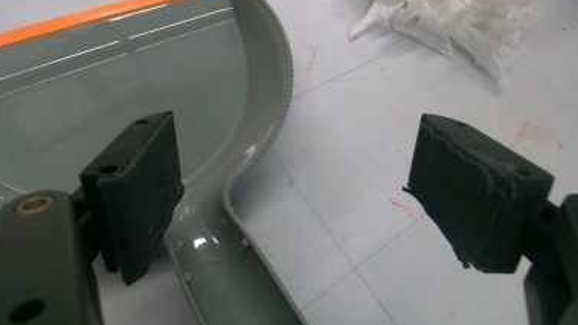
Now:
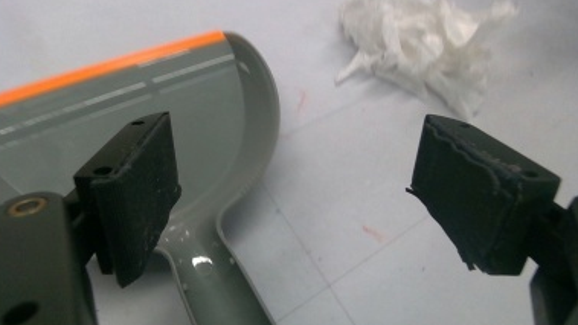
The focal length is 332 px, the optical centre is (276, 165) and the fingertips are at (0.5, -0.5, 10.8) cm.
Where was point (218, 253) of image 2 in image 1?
[227, 234]
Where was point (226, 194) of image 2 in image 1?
[231, 164]
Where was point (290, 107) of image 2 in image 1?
[299, 65]
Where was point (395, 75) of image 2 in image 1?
[416, 29]
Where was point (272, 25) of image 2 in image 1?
out of view
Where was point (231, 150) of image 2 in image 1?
[233, 115]
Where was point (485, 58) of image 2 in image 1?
[525, 4]
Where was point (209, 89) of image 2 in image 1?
[204, 47]
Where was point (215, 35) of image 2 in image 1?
out of view
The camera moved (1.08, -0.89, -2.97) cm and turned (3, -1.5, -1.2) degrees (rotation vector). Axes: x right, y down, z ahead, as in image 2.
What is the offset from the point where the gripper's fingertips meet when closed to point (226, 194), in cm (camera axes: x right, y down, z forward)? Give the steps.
In image 1: (231, 164)
Lens distortion: small
Without the rotation = (231, 164) rotated by (-3, 1.5, 1.2) degrees = (240, 181)
Shift in x = 240 − 226 = 14 px
Pixels from centre = 240 − 276 = -36 px
Depth = (focal length × move right − pixels from centre × move ahead) ÷ shift = (332 × 1.08 − (-36) × (-2.97)) ÷ 14 = (358.56 − 106.92) ÷ 14 = 251.64 ÷ 14 = 18.0 cm
Right of the camera = (x − centre x) × depth ÷ focal length = (226 − 276) × 18.0 ÷ 332 = -2.7 cm
Down from the camera = (y − centre y) × depth ÷ focal length = (194 − 165) × 18.0 ÷ 332 = 1.6 cm
Offset = (right, down, depth) − fingertips = (-2.7, 1.6, 18.0) − (0.5, -0.5, 10.8) = (-3.2, 2.1, 7.2) cm
Between the fingers? no
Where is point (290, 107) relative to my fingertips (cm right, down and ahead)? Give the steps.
In image 1: (299, 65)
Lens distortion: small
Without the rotation = (299, 65) rotated by (-3, 1.5, 1.2) degrees = (309, 84)
Shift in y = 84 − 107 = -23 px
Pixels from centre = 84 − 165 = -81 px
Depth = (focal length × move down − pixels from centre × move ahead) ÷ shift = (332 × (-0.89) − (-81) × (-2.97)) ÷ (-23) = (-295.48 − 240.57) ÷ (-23) = -536.05 ÷ (-23) = 23.3 cm
Right of the camera = (x − centre x) × depth ÷ focal length = (290 − 276) × 23.3 ÷ 332 = 1.0 cm
Down from the camera = (y − centre y) × depth ÷ focal length = (107 − 165) × 23.3 ÷ 332 = -4.1 cm
Offset = (right, down, depth) − fingertips = (1.0, -4.1, 23.3) − (0.5, -0.5, 10.8) = (0.5, -3.6, 12.5) cm
Between the fingers? no
